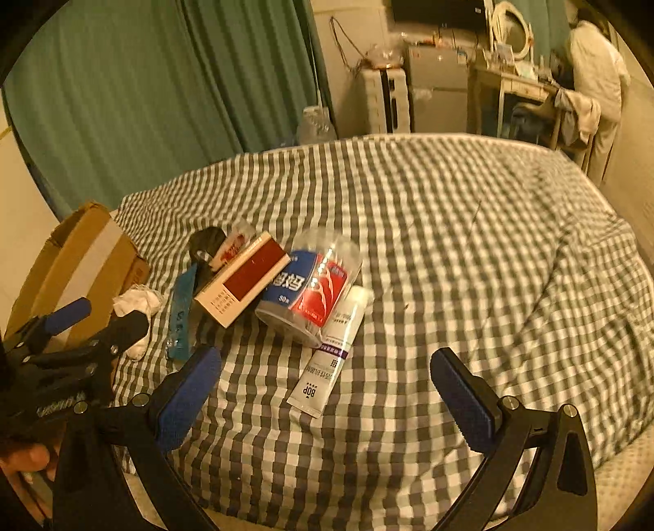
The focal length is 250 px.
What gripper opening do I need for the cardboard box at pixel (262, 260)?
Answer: 3.0cm
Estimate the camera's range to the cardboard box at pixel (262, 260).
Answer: 17.9cm
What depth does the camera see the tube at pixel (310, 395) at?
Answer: 18.0cm
